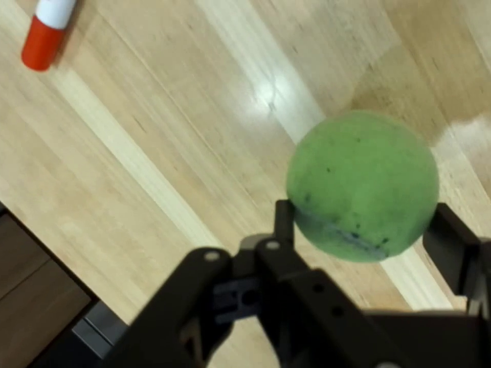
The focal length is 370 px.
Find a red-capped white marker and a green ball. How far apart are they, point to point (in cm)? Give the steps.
Red-capped white marker: pixel (50, 19), depth ≈ 20.9 cm
Green ball: pixel (362, 182), depth ≈ 13.8 cm
Difference across the image ≈ 18.5 cm
Depth difference = 20.9 − 13.8 = 7.1 cm
Total distance = √(difference across the image² + depth difference²) = √(18.5² + 7.1²) = 19.8 cm
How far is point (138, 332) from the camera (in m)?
0.08
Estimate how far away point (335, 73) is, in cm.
18.7
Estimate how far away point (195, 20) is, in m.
0.20
